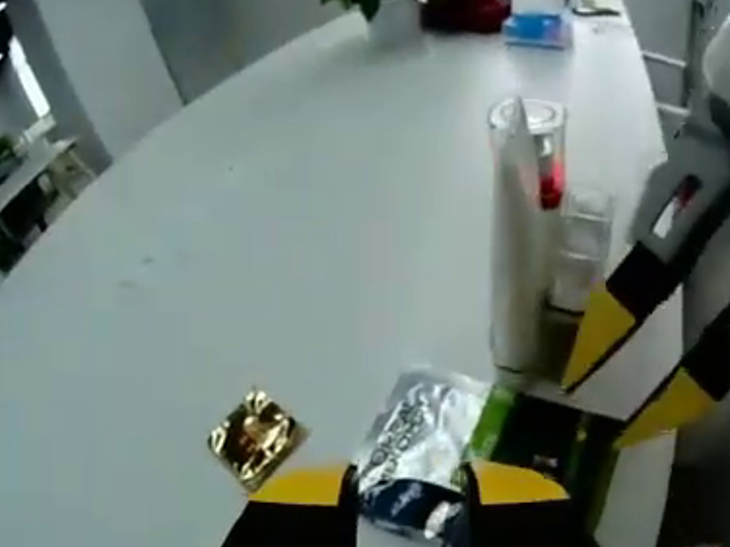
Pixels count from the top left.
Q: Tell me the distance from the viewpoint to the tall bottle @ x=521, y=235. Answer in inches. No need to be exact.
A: 6 inches.
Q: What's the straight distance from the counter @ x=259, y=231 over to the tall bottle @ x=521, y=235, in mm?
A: 361 millimetres.
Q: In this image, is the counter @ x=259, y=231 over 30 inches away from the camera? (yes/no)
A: No.
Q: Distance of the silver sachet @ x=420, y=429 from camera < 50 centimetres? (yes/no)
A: Yes.
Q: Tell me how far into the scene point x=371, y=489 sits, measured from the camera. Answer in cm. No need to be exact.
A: 23 centimetres.
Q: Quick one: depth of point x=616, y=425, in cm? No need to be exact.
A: 21 centimetres.
